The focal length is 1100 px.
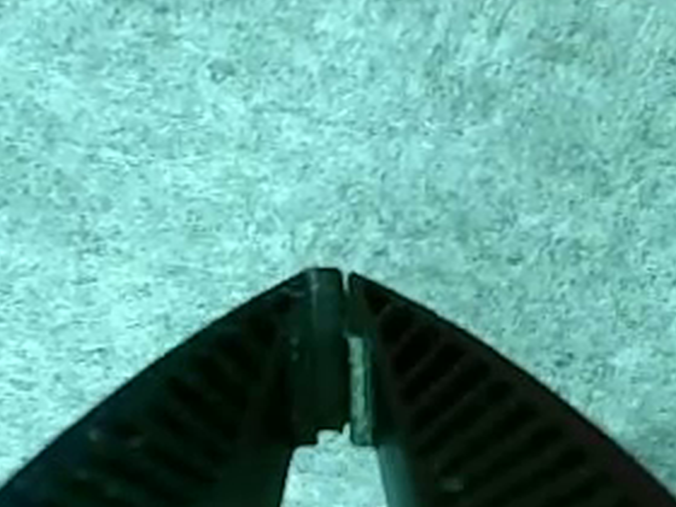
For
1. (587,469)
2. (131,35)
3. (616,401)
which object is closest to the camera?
(587,469)

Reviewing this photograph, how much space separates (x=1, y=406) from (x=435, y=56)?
12.5 cm

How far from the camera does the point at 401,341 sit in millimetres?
122

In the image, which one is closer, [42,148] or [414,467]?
[414,467]

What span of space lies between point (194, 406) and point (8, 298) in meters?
0.131

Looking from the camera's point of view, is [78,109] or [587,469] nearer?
[587,469]

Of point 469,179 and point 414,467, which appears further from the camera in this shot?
point 469,179

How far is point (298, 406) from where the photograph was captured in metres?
0.125

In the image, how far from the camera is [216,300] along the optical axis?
0.755 ft

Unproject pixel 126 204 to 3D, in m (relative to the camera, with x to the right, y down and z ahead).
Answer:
(-0.041, -0.010, 0.216)

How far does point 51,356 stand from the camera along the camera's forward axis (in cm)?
23.9

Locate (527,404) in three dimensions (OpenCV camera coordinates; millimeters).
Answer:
(18, 15, 108)

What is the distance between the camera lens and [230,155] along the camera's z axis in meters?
0.209

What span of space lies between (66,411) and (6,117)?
7.4 cm

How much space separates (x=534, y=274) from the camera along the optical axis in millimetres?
224

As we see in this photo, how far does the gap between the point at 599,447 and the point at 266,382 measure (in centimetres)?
3.4

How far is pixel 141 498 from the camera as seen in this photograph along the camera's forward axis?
97 mm

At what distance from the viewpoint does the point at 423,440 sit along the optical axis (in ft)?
0.342

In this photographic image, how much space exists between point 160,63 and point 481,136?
0.201 feet

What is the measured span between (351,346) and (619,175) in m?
0.101

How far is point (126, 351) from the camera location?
0.238 metres

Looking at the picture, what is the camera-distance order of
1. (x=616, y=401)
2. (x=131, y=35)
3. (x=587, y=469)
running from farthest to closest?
(x=616, y=401) → (x=131, y=35) → (x=587, y=469)

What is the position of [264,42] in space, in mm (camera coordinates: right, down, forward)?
(-13, -38, 195)
